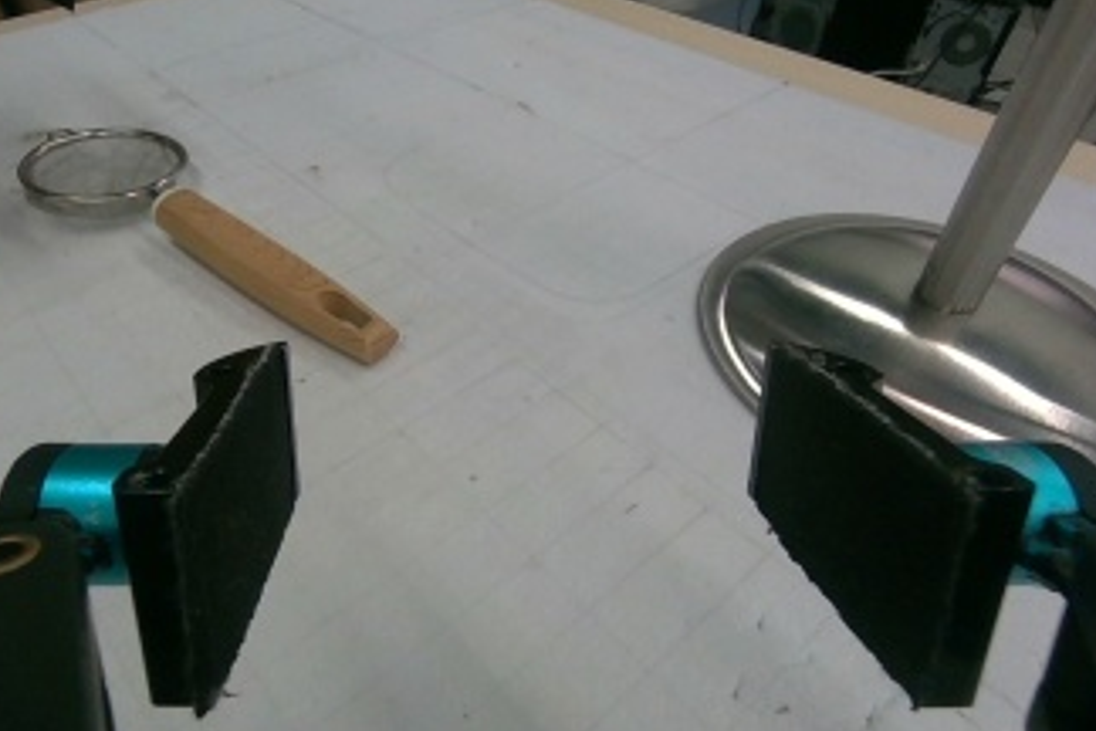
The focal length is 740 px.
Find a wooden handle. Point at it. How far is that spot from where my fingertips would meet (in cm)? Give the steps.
Where the fingertips would meet: pixel (507, 407), depth ≈ 11.2 cm
Wooden handle: pixel (228, 245), depth ≈ 27.0 cm
Forward = object depth - fingertip depth = 27.0 - 11.2 = 15.8 cm
Right of the fingertips ≈ -9.0 cm
Down from the fingertips ≈ -5.0 cm
Total distance = √(forward² + right² + down²) = √(15.8² + (-9.0)² + (-5.0)²) = 18.9 cm
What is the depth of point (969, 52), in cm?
147.0
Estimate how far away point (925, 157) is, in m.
0.337
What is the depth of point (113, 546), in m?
0.074
